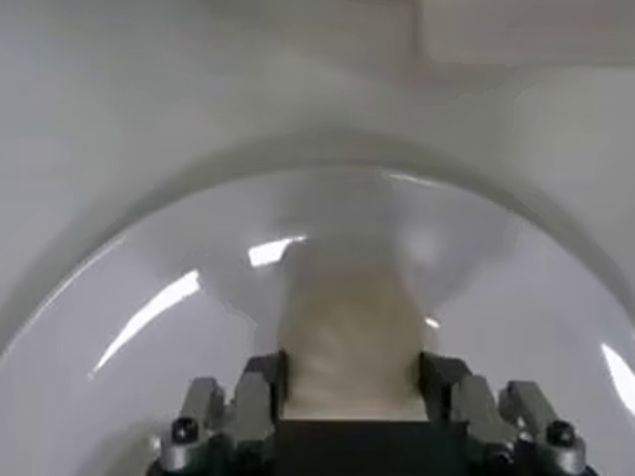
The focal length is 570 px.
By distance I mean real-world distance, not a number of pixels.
* **measured distance the point at (57,213) to the point at (526,101):** 227 millimetres
* **camera proximity the point at (528,402) vs the point at (121,101):** the point at (528,402)
* **camera depth of the point at (28,424):** 227 millimetres
* **camera range to the point at (125,331):** 236 millimetres
* **the point at (471,96) camera depth:** 274 millimetres
